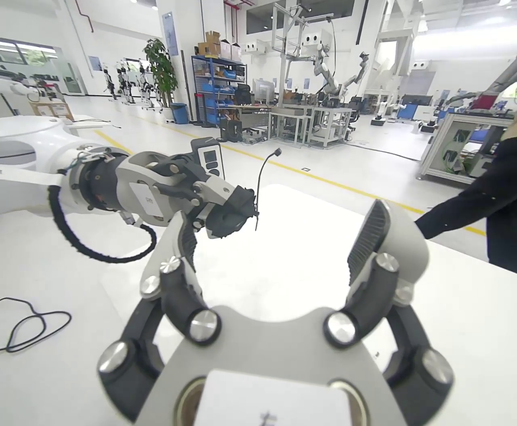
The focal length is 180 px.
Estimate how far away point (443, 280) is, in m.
0.390
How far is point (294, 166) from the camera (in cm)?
288.6
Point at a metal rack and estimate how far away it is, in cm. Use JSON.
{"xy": [211, 102], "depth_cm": 469.7}
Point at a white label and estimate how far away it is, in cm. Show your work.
Pixel: (142, 193)
Edges: (137, 183), (156, 215)
Apparent size = √((156 − 137)² + (215 − 183)²) = 37 px
Real size ≈ 3.7 cm
Depth = focal length × real size ÷ apparent size = 180 × 3.7 ÷ 37 = 18.0 cm
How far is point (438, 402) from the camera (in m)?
0.048
